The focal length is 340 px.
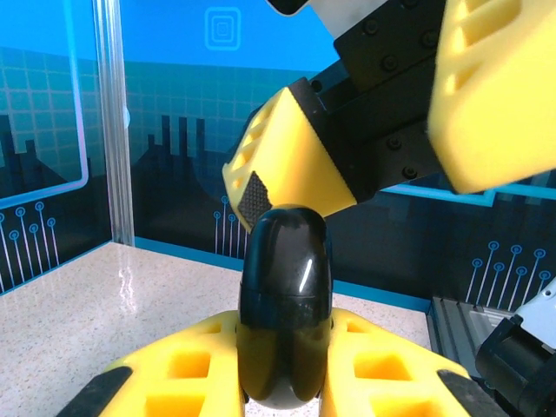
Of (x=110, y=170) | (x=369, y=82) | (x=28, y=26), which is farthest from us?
(x=110, y=170)

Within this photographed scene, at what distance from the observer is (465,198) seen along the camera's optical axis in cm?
60.0

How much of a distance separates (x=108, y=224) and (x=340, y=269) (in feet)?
1.846

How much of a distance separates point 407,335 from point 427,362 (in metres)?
0.547

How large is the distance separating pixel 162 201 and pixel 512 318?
0.706 metres

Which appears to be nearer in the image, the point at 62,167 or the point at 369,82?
the point at 369,82

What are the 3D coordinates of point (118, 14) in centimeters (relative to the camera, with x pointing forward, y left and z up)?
(69.8, 33.3, 40.4)

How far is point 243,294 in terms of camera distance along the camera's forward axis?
69 mm

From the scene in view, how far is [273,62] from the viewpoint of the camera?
0.639m

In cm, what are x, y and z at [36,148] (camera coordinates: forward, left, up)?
(62.2, 44.8, 11.1)

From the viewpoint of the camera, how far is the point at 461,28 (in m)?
0.069

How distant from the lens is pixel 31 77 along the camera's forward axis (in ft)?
1.943

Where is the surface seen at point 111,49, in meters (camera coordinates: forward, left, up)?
(0.705, 0.350, 0.335)

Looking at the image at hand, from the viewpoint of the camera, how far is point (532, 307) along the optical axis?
0.323m

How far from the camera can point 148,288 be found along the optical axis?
62.7 cm

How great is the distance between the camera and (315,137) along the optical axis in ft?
0.448

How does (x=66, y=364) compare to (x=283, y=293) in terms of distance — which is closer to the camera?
(x=283, y=293)

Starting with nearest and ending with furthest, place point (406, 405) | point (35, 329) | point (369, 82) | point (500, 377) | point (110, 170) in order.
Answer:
point (406, 405), point (369, 82), point (500, 377), point (35, 329), point (110, 170)

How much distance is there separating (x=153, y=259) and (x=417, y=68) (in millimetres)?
707

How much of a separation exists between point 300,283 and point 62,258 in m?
0.799

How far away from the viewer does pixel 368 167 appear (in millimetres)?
158

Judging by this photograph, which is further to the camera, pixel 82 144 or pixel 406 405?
pixel 82 144

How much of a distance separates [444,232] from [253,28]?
52.4cm
